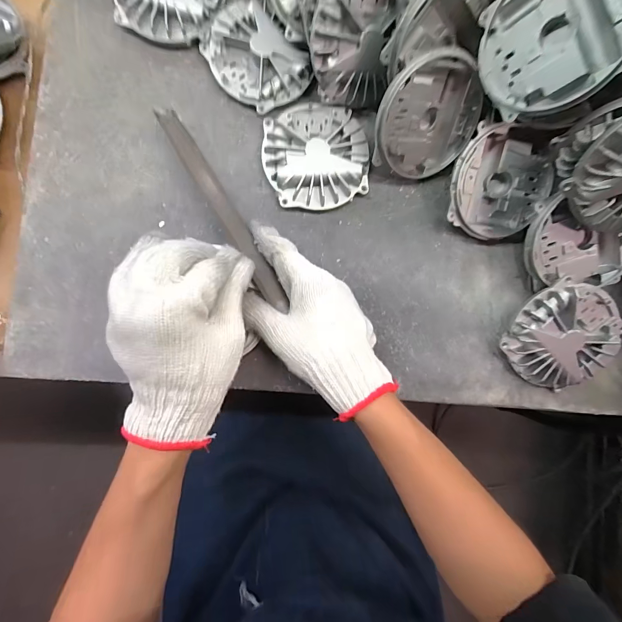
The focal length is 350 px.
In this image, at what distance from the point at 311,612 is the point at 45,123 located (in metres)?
0.506

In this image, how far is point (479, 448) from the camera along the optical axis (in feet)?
4.821

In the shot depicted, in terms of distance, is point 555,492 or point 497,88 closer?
point 497,88

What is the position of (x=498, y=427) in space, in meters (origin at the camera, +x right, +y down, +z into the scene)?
(0.752, 0.468, 1.407)

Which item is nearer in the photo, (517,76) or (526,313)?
(517,76)

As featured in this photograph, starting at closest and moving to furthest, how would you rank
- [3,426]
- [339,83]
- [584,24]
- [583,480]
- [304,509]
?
[584,24], [339,83], [304,509], [583,480], [3,426]

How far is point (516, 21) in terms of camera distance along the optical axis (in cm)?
29.1

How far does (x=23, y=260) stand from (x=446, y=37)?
17.47 inches

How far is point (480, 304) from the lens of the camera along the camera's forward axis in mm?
380

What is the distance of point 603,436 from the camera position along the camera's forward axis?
1074 millimetres

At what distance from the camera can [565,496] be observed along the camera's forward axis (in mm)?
1241

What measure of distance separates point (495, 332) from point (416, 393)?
11.2 centimetres

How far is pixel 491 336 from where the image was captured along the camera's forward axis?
0.382 m

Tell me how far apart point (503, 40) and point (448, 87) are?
0.051 m

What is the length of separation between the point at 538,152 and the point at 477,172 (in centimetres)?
6.4

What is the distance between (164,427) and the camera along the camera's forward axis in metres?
0.244

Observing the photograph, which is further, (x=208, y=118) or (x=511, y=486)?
(x=511, y=486)

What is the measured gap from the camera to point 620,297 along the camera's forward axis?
0.404 m

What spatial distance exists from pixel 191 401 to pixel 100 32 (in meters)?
0.386

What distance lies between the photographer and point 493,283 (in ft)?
1.258

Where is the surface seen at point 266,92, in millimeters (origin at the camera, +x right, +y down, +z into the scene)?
(-46, -223, 357)

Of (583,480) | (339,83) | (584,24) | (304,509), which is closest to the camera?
(584,24)

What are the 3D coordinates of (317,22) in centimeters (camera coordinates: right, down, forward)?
(0.6, -25.9, 31.5)
